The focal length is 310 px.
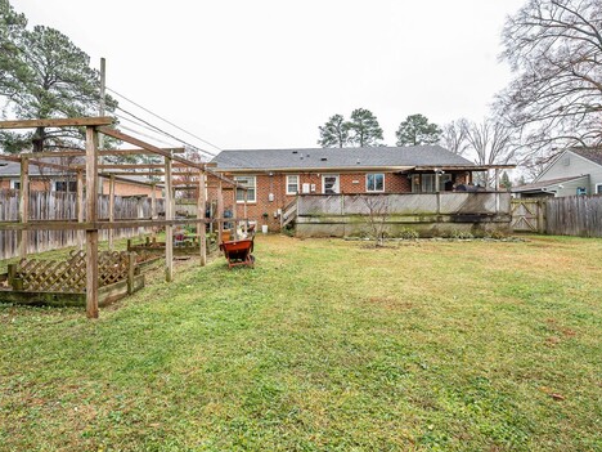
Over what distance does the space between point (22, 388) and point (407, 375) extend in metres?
3.39

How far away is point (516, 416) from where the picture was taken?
97.6 inches

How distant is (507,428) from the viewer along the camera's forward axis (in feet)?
7.71

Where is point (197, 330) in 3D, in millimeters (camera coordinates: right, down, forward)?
(-1325, 1303, 3893)

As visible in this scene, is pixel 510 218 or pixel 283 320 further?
pixel 510 218

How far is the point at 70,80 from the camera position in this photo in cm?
2075

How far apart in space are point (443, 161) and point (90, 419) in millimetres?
21593

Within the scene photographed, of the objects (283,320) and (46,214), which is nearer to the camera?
(283,320)

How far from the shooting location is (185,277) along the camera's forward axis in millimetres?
6979

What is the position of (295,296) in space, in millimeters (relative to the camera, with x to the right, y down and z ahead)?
(-141, 1211, 5488)

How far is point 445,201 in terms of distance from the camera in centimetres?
1564

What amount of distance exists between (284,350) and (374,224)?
12631mm

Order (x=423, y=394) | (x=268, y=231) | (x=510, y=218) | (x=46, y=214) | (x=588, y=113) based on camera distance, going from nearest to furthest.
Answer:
(x=423, y=394)
(x=46, y=214)
(x=510, y=218)
(x=268, y=231)
(x=588, y=113)

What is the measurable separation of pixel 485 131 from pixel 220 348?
45790mm

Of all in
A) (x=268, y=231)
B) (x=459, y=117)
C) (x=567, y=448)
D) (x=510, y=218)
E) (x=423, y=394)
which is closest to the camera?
(x=567, y=448)

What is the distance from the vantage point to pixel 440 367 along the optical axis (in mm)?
3187

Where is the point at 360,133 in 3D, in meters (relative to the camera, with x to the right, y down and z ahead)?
(7.61, -12.34, 42.16)

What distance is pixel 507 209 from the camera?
51.3 feet

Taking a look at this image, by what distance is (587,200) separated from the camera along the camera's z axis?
54.4 feet

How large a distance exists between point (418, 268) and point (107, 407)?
732 centimetres

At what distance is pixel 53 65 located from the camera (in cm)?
2035

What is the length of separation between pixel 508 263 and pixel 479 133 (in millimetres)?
38194

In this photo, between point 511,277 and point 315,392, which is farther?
point 511,277
